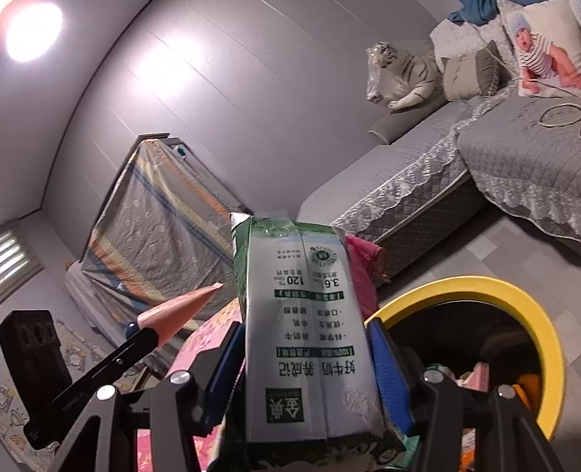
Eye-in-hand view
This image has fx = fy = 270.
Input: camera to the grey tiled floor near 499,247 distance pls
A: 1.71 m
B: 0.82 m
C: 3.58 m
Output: B
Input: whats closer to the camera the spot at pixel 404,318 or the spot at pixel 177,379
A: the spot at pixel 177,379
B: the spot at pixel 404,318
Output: A
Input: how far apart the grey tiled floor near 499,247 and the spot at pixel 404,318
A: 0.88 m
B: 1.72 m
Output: A
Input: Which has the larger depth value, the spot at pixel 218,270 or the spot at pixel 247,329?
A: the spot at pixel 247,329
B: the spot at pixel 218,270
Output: B
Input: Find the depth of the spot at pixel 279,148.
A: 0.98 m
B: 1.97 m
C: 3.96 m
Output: B
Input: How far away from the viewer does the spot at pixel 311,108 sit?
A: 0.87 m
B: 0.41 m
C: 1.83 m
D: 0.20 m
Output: C
